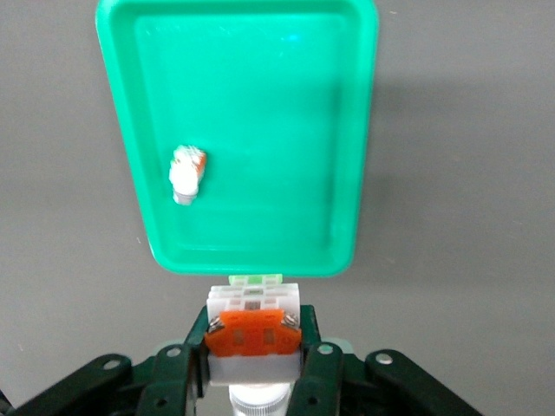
As for the point at [225, 132] and the point at [101, 394], the farther away is the point at [225, 132].
As for the point at [32, 67] and the point at [492, 383], the farther away is the point at [492, 383].
As for the point at [94, 88] and the point at [149, 306], the farther away is the point at [149, 306].
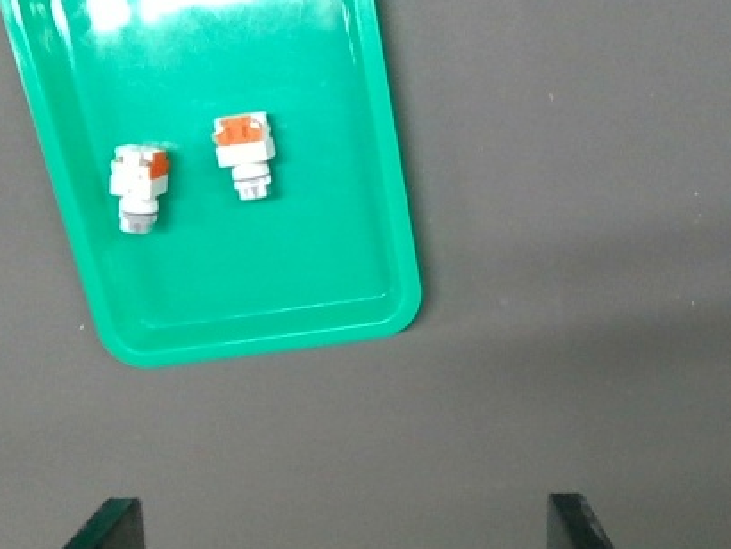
As for the point at [11, 72] and the point at [189, 512], the farther away is the point at [189, 512].
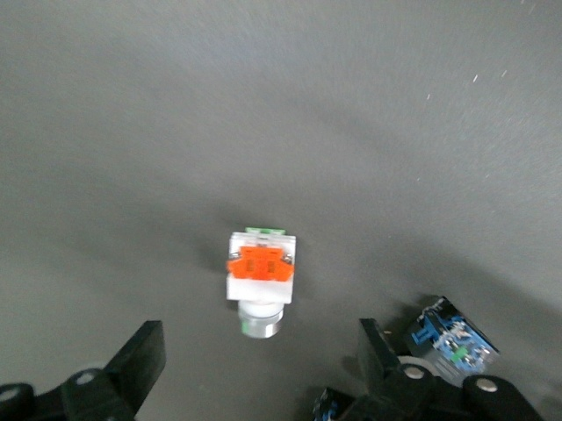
As for the point at [503, 346] and the point at [72, 78], the farther away is the point at [503, 346].
